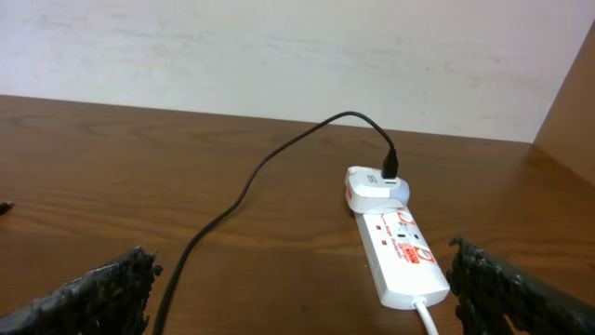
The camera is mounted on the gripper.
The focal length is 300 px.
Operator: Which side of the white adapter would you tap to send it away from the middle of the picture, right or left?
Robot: left
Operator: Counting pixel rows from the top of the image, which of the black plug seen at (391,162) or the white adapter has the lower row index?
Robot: the black plug
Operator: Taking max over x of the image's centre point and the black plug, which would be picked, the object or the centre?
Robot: the object
